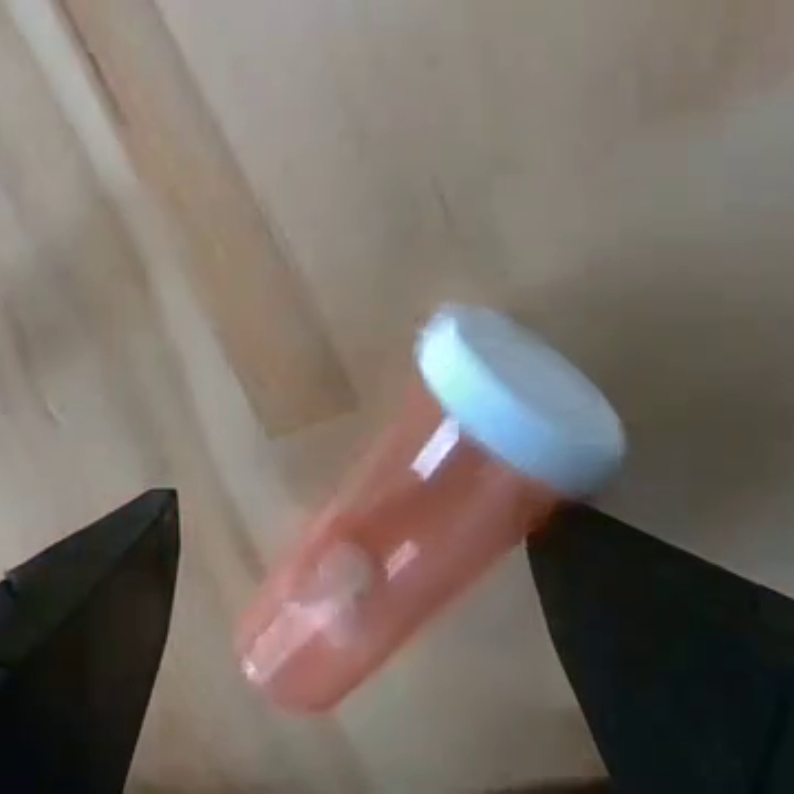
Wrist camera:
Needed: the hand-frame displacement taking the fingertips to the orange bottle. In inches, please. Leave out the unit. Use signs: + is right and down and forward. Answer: 0.6, -0.8, -0.5
